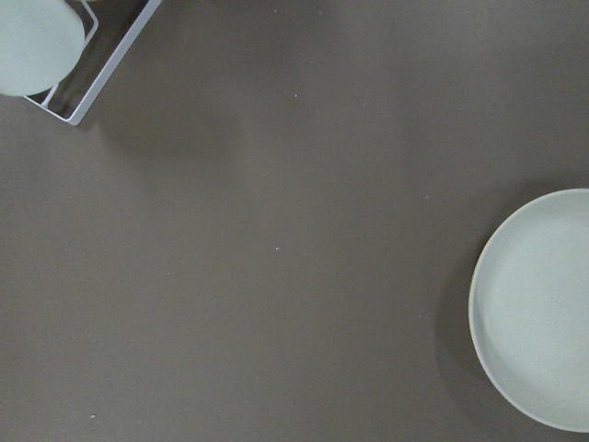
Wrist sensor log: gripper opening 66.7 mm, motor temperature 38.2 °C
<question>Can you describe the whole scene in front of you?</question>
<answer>I'm looking down at a plain grey-brown surface that is mostly empty. A pale round plate is partly in view on the right, and in the top left corner another pale round item sits on a white rack-like frame. A few tiny light specks are scattered over the surface.</answer>
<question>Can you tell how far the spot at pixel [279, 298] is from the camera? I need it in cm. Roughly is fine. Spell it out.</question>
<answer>thirty-five centimetres</answer>
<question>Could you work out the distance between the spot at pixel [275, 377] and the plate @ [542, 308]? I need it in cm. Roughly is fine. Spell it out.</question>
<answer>twenty-three centimetres</answer>
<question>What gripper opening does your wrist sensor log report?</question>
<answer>The log reports a gripper opening of 66.7 mm.</answer>
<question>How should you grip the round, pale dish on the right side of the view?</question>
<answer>Gently, by its rim.</answer>
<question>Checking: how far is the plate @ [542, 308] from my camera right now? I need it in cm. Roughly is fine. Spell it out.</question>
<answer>thirty-six centimetres</answer>
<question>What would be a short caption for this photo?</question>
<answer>Pale plate and white rack on a grey-brown surface</answer>
